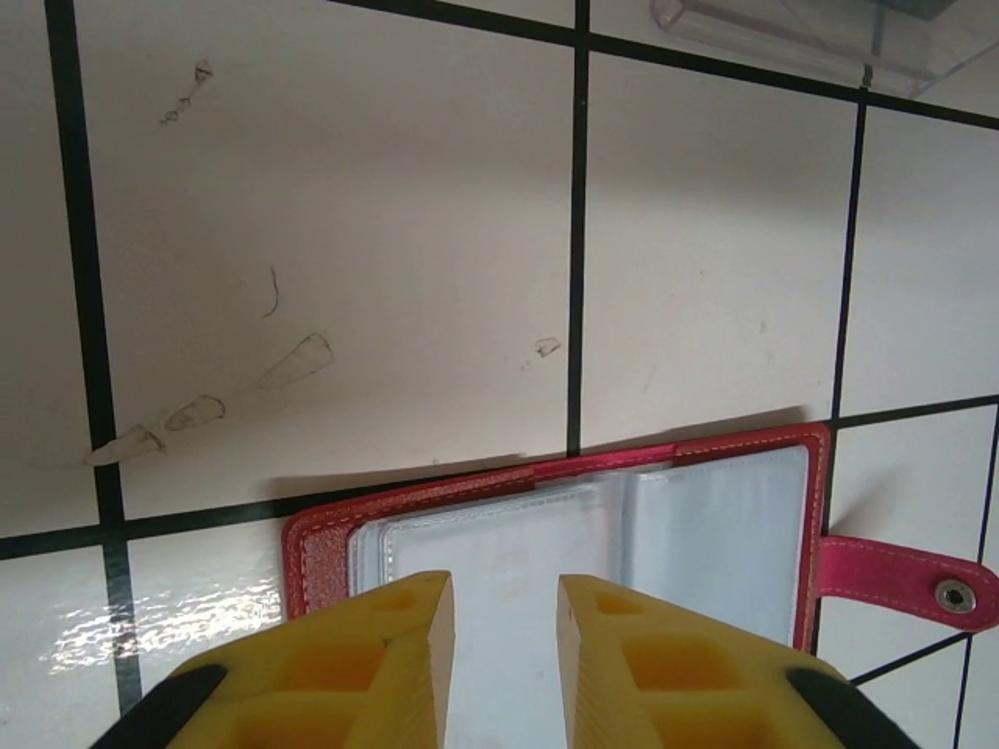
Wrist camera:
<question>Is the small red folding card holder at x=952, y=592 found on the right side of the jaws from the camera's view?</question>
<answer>Yep</answer>
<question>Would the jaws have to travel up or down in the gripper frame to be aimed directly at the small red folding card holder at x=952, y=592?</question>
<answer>Down</answer>
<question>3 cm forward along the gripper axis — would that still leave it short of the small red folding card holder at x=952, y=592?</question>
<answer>Yep</answer>
